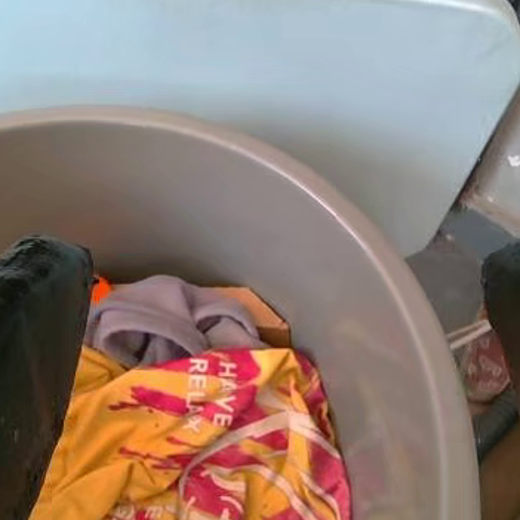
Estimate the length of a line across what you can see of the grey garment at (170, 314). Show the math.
Physical span ≈ 5.0 cm
Edge pixels: (164, 276), (177, 358)
Span in the image = sqrt((177 - 164)^2 + (358 - 276)^2) = 83 px
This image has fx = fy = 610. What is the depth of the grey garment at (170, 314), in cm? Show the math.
Distance = focal length * physical span / span in the image = 610 * 5.0 / 83 = 36.7 cm
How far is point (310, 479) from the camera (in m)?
0.332
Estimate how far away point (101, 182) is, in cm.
37.1
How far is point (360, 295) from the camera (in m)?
0.306
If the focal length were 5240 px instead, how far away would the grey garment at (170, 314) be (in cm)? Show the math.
Distance = focal length * physical span / span in the image = 5240 * 5.0 / 83 = 315.7 cm
